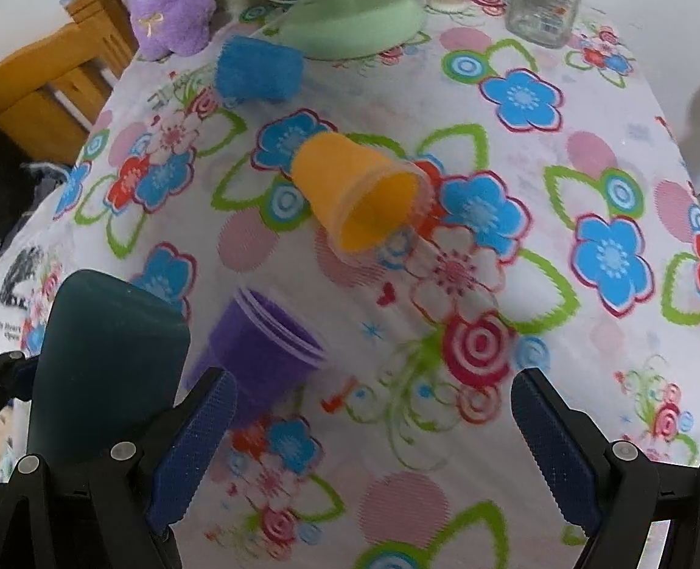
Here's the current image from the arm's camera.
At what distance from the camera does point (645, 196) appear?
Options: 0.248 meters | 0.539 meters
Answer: 0.248 meters
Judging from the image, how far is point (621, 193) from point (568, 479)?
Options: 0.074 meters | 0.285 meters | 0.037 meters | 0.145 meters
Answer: 0.285 meters
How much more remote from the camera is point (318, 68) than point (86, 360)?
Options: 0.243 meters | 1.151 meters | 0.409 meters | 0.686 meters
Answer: 0.243 meters
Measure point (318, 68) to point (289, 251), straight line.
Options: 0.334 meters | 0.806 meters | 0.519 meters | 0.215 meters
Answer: 0.215 meters
